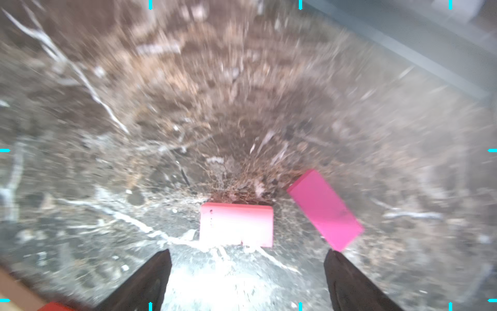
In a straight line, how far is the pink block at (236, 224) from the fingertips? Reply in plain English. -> The gap is 1.9 inches.
